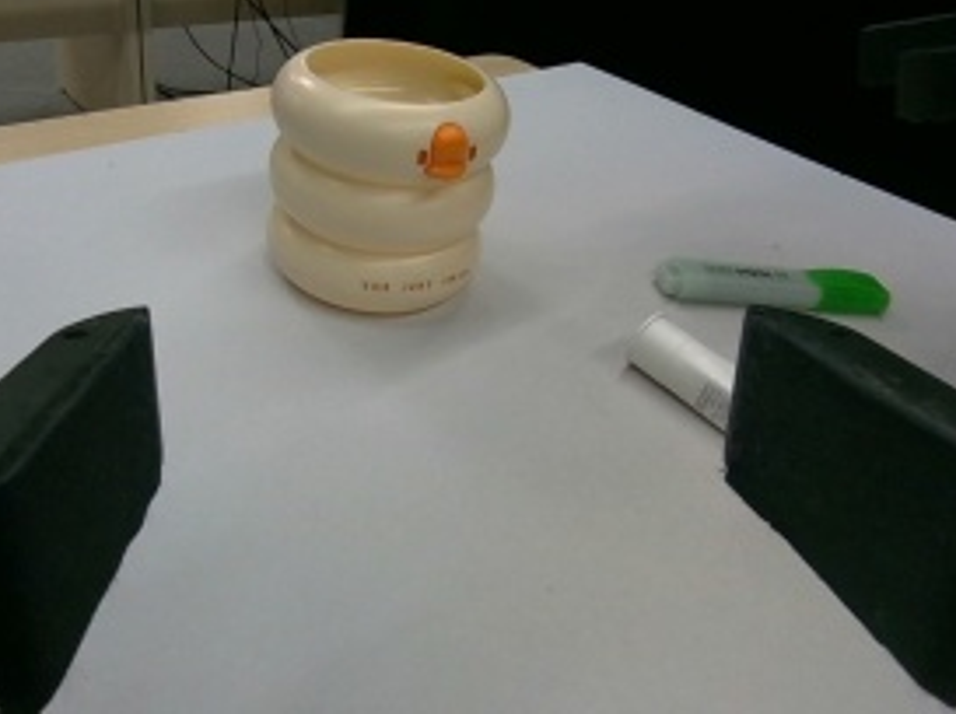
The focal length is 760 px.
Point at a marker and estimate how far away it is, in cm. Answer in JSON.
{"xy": [821, 288], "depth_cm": 38.0}
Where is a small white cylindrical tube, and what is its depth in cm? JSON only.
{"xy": [691, 372], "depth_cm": 30.5}
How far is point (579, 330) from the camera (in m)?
0.352
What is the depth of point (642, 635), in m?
0.226
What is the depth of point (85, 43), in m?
1.932
